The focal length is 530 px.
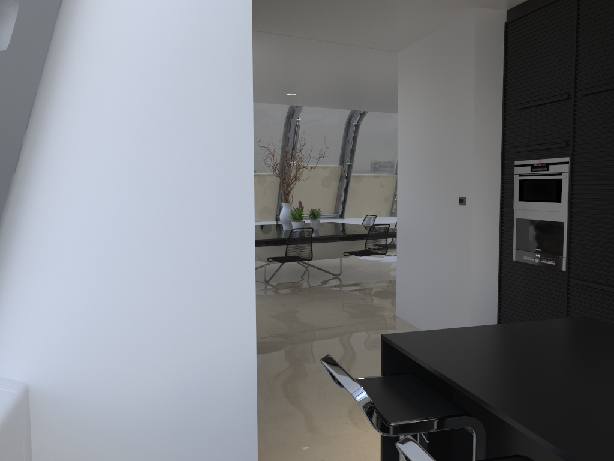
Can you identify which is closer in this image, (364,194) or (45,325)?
(45,325)

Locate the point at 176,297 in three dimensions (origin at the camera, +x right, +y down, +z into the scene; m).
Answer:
(-0.58, 0.30, 2.38)

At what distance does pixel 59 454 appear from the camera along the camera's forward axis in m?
2.31

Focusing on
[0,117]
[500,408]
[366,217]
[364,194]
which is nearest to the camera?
[500,408]

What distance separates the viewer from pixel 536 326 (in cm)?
226

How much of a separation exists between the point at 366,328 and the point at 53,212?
3.80 meters

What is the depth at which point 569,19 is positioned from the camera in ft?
12.3

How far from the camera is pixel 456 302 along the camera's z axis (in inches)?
187

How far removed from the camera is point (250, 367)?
249 cm

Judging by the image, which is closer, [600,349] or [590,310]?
[600,349]

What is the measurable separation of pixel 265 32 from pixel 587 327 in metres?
3.88

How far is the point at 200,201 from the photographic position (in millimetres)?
2378

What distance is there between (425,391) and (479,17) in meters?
3.53

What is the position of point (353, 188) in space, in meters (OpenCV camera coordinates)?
(1.06, -0.96, 12.13)

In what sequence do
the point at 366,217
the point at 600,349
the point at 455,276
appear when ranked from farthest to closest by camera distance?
the point at 366,217 → the point at 455,276 → the point at 600,349

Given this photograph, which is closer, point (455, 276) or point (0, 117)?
point (0, 117)

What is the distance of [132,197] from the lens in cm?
231

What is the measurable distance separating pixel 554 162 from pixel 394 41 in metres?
2.20

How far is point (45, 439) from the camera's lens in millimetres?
2291

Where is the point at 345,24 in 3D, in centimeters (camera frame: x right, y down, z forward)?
(35, -184, 476)

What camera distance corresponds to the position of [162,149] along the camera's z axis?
91.3 inches

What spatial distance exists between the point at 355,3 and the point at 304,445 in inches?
129

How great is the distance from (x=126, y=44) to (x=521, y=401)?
2009 millimetres
